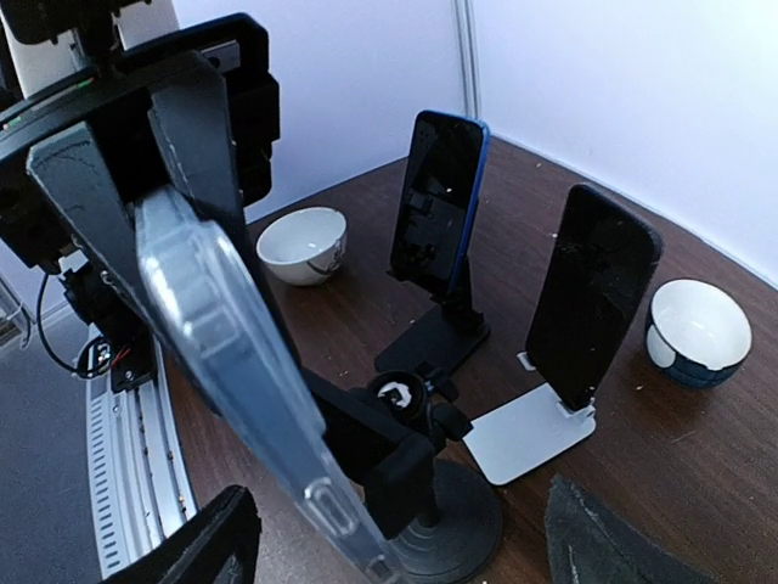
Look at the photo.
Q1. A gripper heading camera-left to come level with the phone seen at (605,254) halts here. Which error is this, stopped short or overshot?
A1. overshot

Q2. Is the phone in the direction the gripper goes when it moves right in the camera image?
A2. yes

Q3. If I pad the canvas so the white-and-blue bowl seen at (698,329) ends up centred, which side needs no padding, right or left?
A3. left

